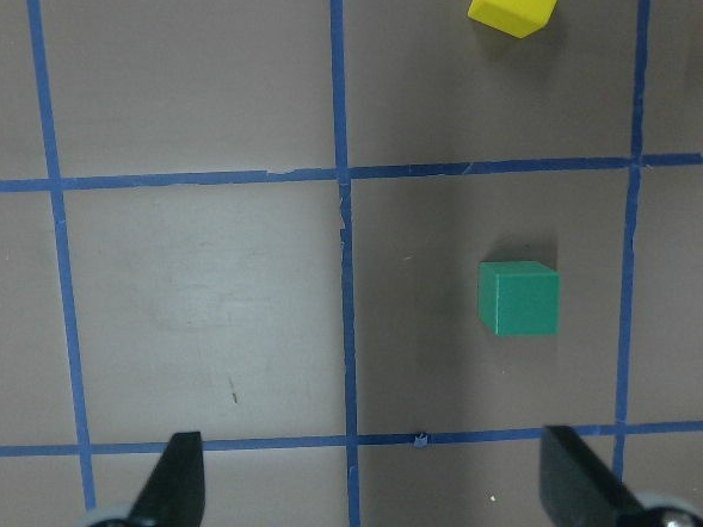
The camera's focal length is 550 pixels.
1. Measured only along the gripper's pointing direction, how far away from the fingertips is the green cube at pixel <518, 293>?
266 mm more.
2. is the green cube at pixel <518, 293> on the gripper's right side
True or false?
true
